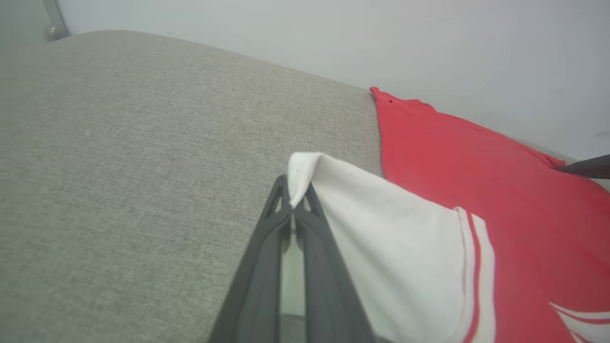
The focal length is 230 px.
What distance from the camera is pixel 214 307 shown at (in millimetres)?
119

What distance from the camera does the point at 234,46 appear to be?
53.6 centimetres

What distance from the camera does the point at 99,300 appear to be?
0.11m

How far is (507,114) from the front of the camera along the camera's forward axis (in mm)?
564

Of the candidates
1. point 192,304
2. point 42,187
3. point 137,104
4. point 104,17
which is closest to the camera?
point 192,304

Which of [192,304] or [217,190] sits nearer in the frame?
[192,304]

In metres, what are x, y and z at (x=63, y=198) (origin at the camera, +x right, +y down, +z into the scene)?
(-0.147, 0.021, 0.137)

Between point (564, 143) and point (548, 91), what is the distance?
188mm

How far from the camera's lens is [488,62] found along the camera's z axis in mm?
492

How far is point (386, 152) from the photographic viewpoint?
239mm

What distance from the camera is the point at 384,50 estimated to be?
50.3 cm

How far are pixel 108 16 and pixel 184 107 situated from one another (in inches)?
21.61

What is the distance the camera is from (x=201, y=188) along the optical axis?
0.537 feet

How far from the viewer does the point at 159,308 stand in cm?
11.3

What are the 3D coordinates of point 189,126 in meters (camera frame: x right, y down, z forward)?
(-0.100, -0.032, 0.205)

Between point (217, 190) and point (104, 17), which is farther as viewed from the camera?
point (104, 17)

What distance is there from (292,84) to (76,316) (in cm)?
29.9

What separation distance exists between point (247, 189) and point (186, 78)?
0.17 metres

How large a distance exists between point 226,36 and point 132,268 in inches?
21.06

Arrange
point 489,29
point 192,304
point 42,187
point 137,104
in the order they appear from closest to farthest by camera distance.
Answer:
point 192,304, point 42,187, point 137,104, point 489,29

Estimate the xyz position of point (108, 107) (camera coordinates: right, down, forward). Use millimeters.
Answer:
(-172, -49, 201)

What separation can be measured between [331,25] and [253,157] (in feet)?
1.36
